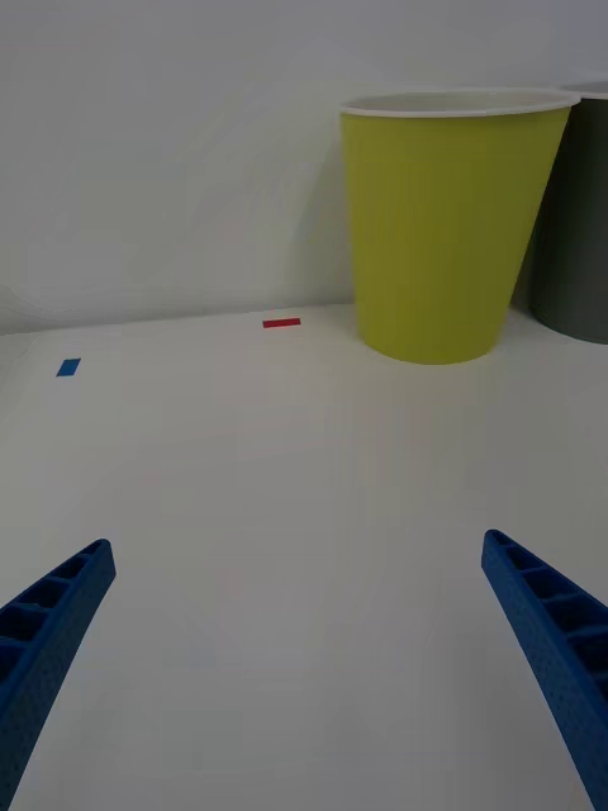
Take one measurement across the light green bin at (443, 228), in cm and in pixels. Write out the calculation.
True size ~ 27.7 cm
Opposite edges: (459, 90), (471, 359)
Apparent size = sqrt((471 - 459)**2 + (359 - 90)**2) = 269 px
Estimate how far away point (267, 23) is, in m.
0.483
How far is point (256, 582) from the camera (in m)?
0.306
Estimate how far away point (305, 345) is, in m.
0.565
